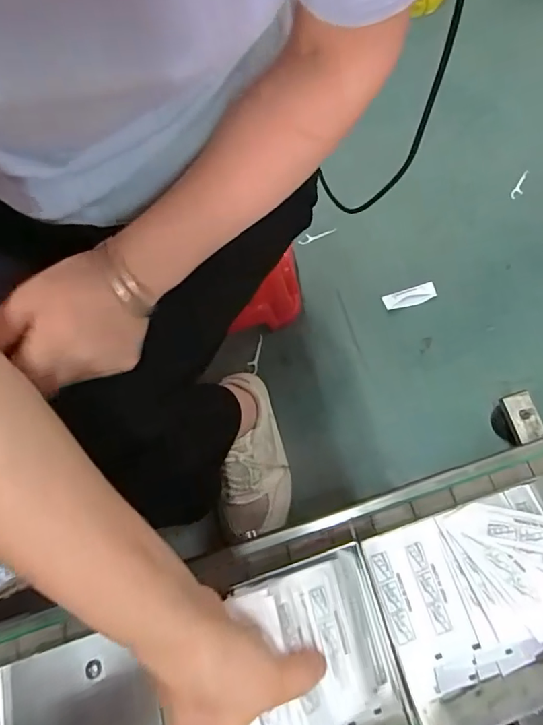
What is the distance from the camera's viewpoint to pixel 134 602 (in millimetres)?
270

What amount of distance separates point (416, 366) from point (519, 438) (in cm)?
19.0

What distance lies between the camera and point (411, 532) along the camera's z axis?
392mm

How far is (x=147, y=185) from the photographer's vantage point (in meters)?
0.387

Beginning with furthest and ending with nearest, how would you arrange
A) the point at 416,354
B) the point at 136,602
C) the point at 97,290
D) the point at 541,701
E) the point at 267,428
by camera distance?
the point at 416,354 > the point at 267,428 > the point at 541,701 > the point at 97,290 > the point at 136,602

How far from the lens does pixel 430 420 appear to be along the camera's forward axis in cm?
76.3

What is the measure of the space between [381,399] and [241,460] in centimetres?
25.2

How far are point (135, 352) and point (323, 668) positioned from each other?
247 millimetres

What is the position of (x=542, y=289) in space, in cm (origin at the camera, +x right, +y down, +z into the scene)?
(48.8, -13.4, 81.7)

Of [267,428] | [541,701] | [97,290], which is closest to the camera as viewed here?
[97,290]

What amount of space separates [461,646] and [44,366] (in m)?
0.341

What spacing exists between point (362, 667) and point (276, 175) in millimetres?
343

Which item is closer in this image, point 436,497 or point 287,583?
point 287,583

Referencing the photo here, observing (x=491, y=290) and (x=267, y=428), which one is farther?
(x=491, y=290)

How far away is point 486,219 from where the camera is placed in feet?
2.860

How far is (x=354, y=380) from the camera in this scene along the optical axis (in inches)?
31.48

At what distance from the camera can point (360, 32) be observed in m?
0.269

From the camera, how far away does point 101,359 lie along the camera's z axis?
34.7 cm

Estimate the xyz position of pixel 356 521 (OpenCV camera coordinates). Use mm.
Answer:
(79, 137, 441)

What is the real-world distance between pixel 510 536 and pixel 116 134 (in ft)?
1.221

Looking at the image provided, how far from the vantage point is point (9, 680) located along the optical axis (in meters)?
0.438

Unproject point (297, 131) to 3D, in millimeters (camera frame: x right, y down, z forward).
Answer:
(18, -152, 308)
